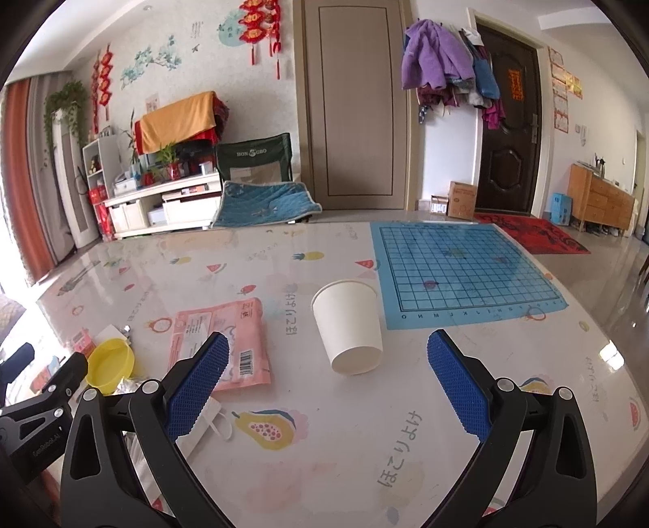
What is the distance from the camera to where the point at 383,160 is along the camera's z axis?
6.084 ft

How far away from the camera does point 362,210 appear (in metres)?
2.04

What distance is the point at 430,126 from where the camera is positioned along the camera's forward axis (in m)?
1.67

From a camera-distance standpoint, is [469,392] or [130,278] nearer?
[469,392]

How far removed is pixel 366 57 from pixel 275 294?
197.9 cm

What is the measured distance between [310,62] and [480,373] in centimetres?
211.3

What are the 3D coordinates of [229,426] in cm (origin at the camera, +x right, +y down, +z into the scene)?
(-9.4, 15.4, 18.9)

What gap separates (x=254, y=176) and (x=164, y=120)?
121.4 centimetres

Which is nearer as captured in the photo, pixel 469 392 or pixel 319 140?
pixel 469 392

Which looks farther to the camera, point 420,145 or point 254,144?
point 420,145

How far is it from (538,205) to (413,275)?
2.75m

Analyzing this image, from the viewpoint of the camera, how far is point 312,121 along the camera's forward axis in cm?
170.4

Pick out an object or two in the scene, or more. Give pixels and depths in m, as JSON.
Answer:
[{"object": "white paper cup", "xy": [349, 327], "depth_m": 0.235}]

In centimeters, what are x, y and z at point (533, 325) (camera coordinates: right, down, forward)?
(30.0, 8.8, 26.5)

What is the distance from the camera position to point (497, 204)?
205.7cm

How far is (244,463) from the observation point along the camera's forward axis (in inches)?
6.18

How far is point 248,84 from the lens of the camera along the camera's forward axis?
4.983ft

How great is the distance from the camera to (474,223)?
0.59m
